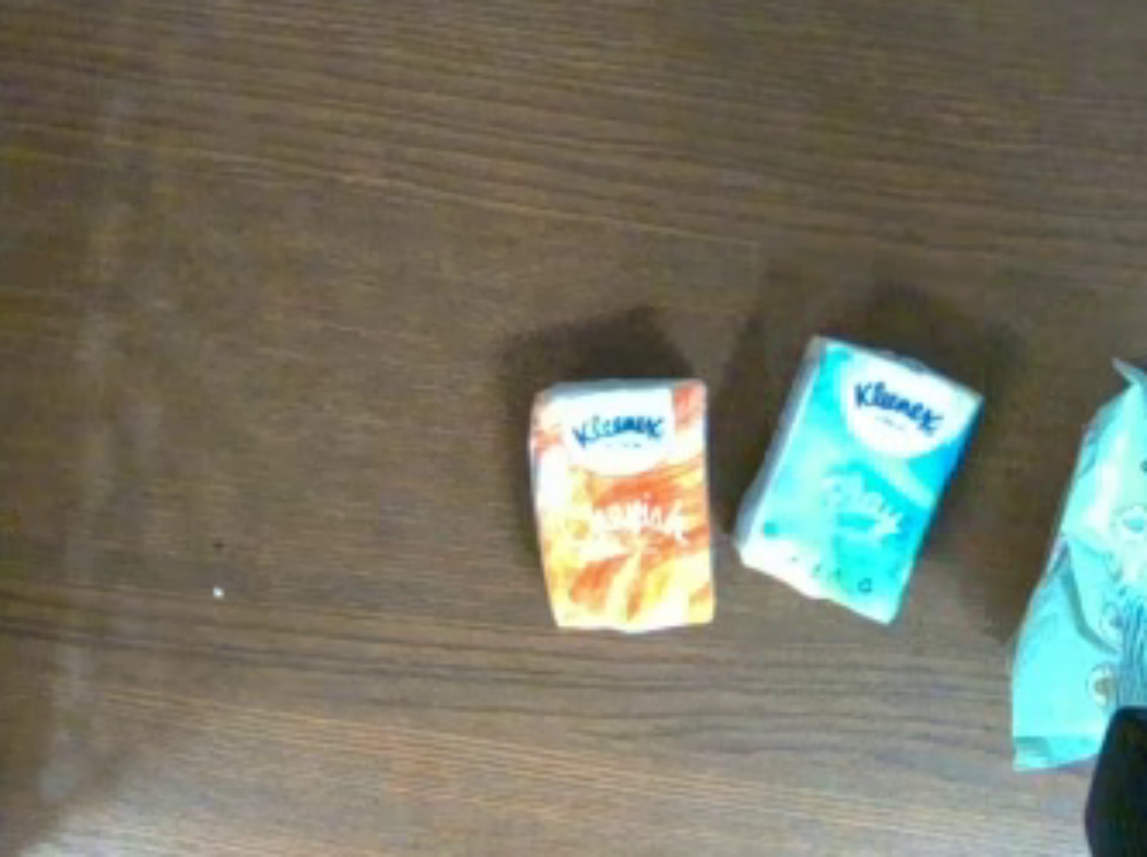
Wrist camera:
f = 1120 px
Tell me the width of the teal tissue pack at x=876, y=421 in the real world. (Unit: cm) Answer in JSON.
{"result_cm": 5.3}
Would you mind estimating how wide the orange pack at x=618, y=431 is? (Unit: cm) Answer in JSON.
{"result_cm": 5.2}
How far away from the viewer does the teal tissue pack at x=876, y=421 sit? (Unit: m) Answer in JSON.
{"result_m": 0.338}
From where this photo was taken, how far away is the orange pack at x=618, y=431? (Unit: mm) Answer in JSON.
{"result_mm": 344}
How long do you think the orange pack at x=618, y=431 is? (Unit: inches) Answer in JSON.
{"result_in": 3.1}
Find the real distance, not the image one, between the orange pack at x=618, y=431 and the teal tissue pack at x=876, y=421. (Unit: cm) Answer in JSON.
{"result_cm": 7.8}
